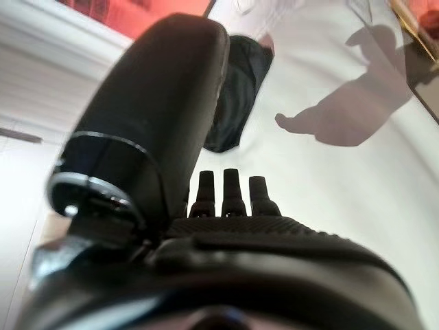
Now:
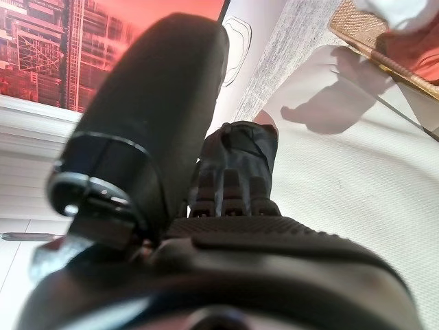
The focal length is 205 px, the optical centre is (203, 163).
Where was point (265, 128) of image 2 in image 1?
[262, 48]
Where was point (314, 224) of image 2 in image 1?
[276, 142]
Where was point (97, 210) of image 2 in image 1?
on the gripper
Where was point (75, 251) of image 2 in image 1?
on the gripper
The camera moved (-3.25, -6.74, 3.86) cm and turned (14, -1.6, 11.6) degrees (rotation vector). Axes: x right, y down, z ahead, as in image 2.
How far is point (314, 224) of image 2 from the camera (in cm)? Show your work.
In image 1: (276, 142)
Lens distortion: small
Corrected for the turn = (276, 142) rotated by (-14, 1.6, -11.6) degrees = (282, 177)
Shift in y = 177 - 224 = -47 px
Pixels from centre = 177 - 163 = 14 px
Depth = (focal length * move down - pixels from centre * move ahead) / shift = (205 * (-6.74) - 14 * 3.86) / (-47) = (-1381.7 - 54.04) / (-47) = -1435.74 / (-47) = 30.5 cm
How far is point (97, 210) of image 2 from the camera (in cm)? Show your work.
In image 1: it moves with the camera, so can't triangulate
Depth ~ 5.8 cm
